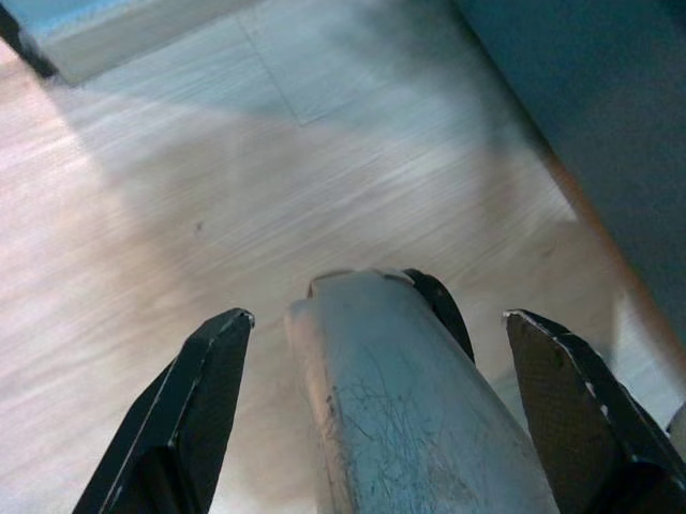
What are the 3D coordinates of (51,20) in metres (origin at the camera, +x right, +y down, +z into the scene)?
(-0.303, -0.242, 0.451)

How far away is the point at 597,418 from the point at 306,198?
1.412 feet

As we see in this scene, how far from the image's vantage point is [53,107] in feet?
1.536

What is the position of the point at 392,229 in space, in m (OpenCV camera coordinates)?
(0.051, -0.029, 0.487)

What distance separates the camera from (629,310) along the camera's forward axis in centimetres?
49.2

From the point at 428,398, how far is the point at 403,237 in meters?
0.377

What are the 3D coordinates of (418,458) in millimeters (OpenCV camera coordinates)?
(17, 48, 105)

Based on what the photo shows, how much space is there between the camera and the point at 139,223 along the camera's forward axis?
458mm

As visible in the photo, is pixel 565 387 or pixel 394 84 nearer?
pixel 565 387

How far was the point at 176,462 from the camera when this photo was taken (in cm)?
6.9

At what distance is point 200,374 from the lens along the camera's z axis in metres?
0.079

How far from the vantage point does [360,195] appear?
492 mm

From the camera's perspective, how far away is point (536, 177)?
0.531m

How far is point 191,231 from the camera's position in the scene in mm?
461

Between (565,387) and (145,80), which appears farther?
(145,80)

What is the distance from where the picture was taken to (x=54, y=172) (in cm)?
45.3

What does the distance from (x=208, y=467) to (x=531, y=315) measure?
0.075 meters

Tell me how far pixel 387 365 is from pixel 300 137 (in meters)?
0.412

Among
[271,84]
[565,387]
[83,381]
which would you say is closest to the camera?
[565,387]

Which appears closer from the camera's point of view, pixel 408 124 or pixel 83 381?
pixel 83 381

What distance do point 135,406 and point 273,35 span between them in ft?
1.786

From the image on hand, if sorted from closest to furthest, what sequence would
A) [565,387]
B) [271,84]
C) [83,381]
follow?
1. [565,387]
2. [83,381]
3. [271,84]

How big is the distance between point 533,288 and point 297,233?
0.266 meters
